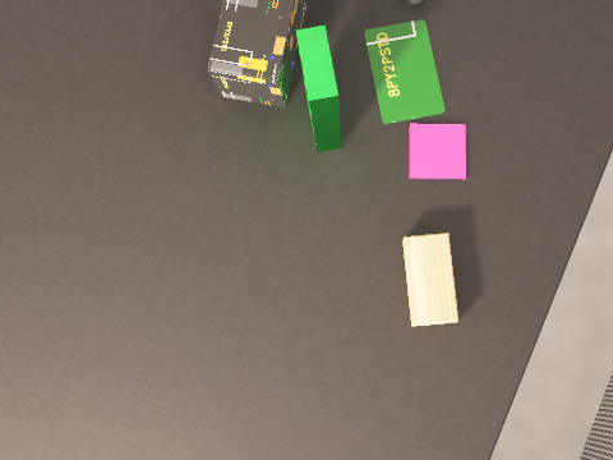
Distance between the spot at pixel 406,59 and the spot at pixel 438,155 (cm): 8.9
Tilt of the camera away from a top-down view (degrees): 11
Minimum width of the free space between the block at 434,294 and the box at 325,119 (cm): 9.3
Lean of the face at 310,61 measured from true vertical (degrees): 90
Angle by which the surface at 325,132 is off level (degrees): 90
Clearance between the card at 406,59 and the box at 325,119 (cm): 3.8
